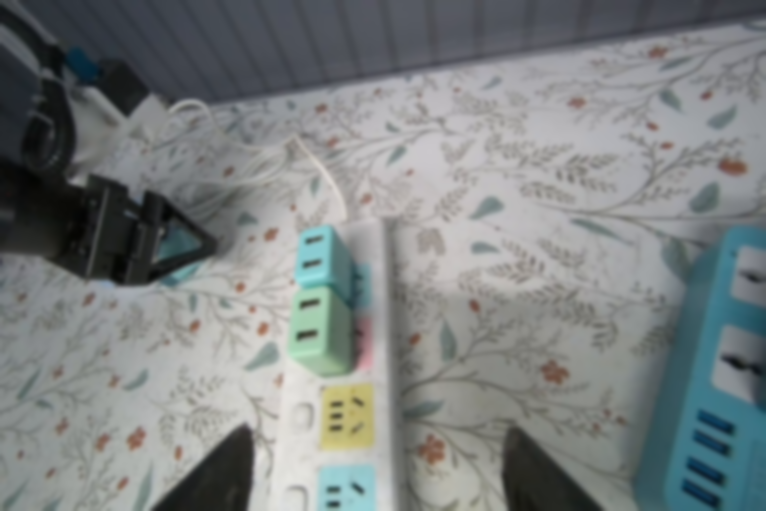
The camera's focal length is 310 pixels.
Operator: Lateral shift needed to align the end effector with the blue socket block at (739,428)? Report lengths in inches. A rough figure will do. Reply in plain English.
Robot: Roughly 6 inches right for the blue socket block at (739,428).
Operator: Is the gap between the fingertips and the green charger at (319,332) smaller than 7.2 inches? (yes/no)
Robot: yes
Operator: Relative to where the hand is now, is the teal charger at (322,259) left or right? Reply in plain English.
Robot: Looks like left.
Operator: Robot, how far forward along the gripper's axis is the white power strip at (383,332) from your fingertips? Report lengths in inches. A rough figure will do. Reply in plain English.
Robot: About 4 inches, forward only.
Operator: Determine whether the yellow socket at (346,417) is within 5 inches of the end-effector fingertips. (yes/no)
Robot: yes
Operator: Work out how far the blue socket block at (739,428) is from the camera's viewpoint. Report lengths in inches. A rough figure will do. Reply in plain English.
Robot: Looks like 5 inches.
